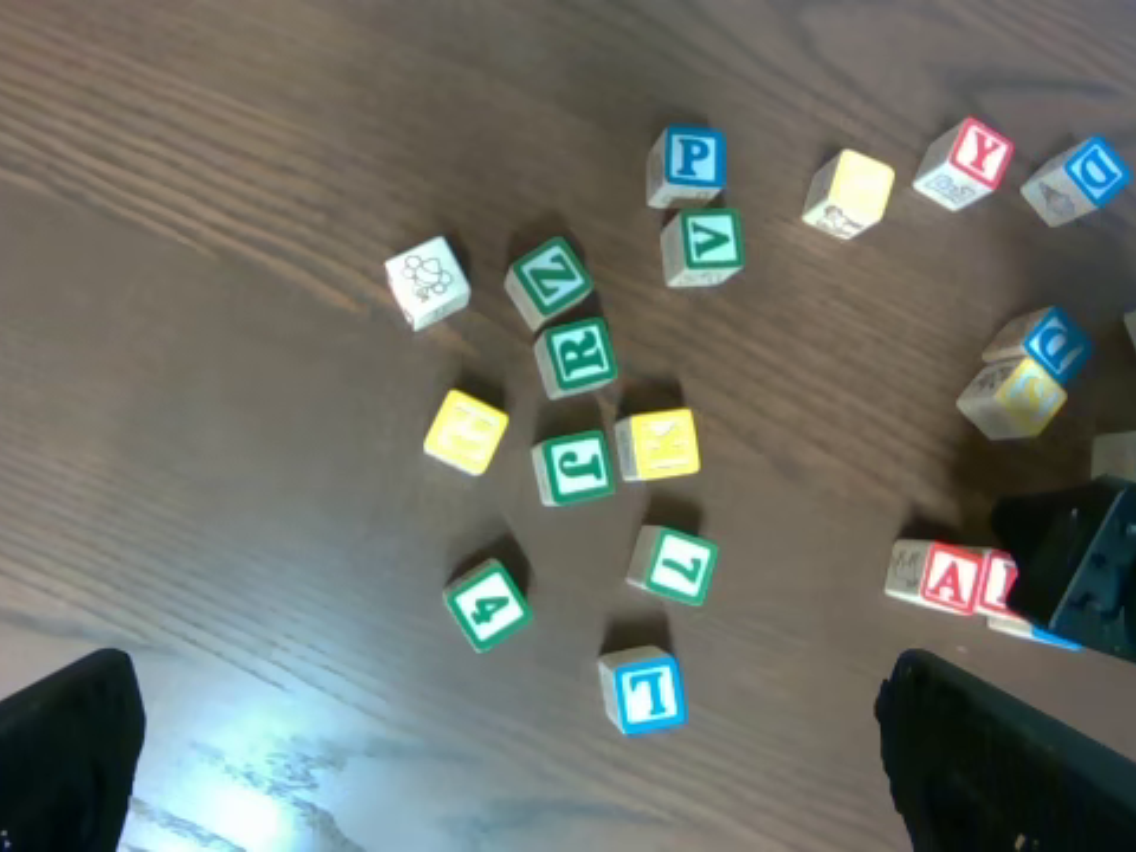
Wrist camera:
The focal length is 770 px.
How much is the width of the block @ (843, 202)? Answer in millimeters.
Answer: 38 millimeters.
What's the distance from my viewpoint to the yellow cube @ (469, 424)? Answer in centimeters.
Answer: 35.1 centimeters.
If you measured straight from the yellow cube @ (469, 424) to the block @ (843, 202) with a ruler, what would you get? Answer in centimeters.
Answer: 22.0 centimeters.
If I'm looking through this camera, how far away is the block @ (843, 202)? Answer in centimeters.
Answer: 38.5 centimeters.
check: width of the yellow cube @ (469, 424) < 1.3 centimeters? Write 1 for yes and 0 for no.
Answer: 0
